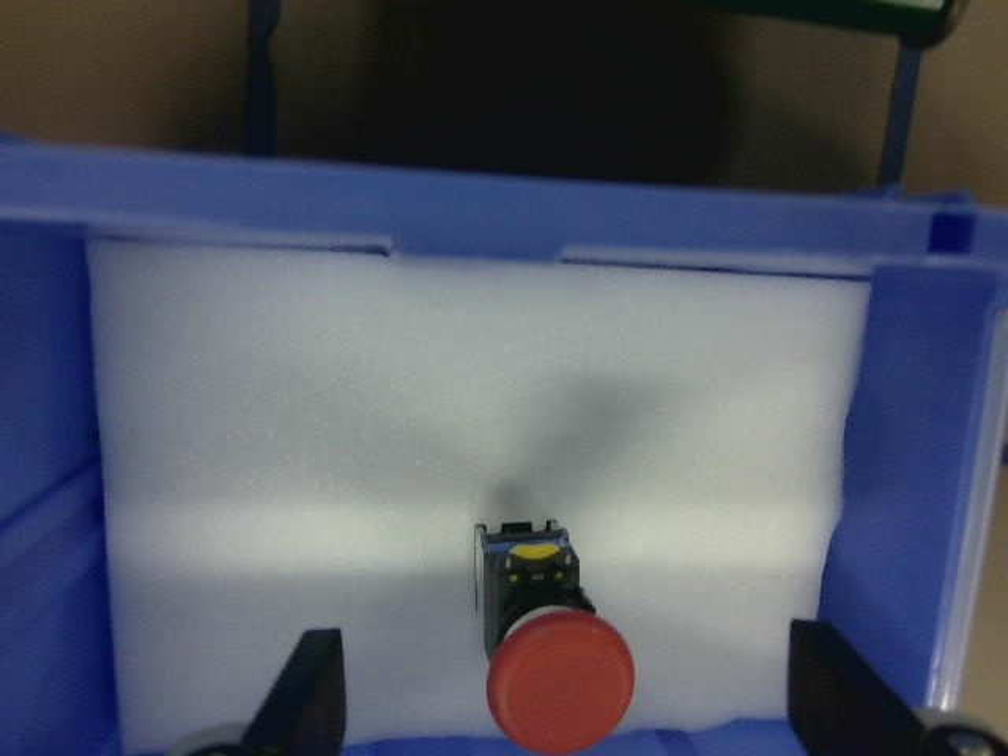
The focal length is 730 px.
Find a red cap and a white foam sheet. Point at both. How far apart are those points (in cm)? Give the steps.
Red cap: pixel (561, 670), depth: about 18.2 cm
White foam sheet: pixel (317, 416), depth: about 24.1 cm
Gap in the image plane: about 9.8 cm
Depth gap = 24.1 - 18.2 = 5.9 cm
Distance = sqrt(gap in the image plane^2 + depth gap^2) = sqrt(9.8^2 + 5.9^2) = 11.4 cm
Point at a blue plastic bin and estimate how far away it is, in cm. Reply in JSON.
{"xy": [901, 574], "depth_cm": 24.5}
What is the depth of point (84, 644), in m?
0.225
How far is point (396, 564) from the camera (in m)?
0.253
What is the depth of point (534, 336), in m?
0.248
